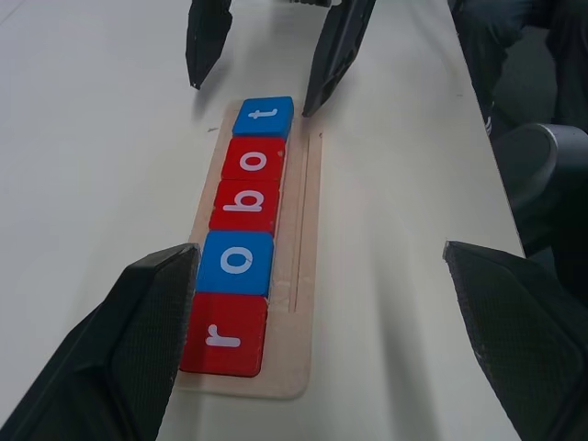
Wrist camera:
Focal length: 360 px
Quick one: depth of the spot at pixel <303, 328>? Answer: Roughly 14.3 cm.
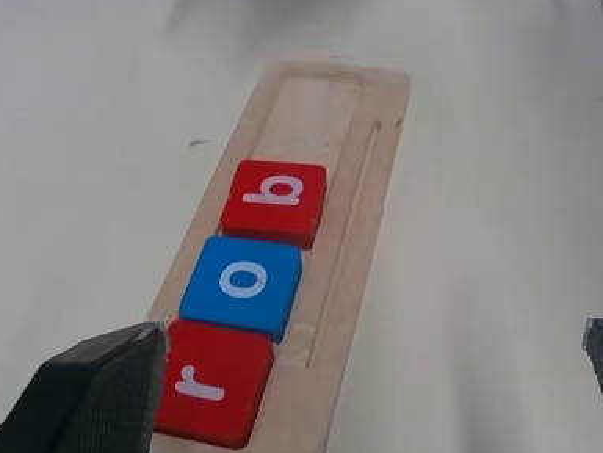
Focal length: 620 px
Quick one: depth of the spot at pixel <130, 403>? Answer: Roughly 8.7 cm.
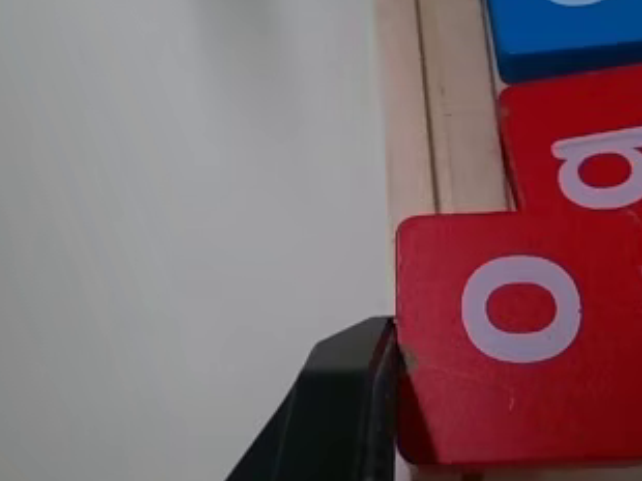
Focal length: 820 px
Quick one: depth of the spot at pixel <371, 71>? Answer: Roughly 14.8 cm.
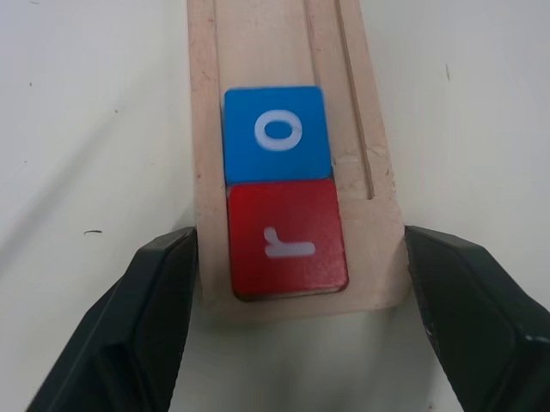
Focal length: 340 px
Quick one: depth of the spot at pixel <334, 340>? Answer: Roughly 9.7 cm.
